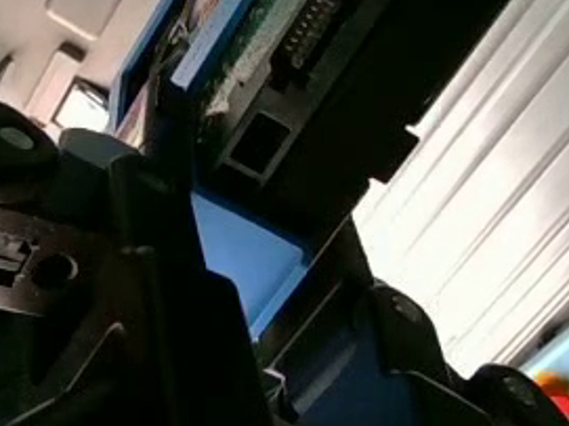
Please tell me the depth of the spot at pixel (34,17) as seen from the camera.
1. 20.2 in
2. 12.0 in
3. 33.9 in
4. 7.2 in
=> 1. 20.2 in
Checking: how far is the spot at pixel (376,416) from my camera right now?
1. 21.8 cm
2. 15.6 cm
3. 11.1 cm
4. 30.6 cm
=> 3. 11.1 cm
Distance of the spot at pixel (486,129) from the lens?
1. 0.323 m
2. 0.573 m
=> 2. 0.573 m
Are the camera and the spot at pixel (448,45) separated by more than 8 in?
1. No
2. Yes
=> 1. No
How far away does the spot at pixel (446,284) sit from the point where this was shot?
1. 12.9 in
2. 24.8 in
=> 2. 24.8 in
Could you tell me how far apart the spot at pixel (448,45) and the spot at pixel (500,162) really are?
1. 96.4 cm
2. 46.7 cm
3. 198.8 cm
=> 2. 46.7 cm
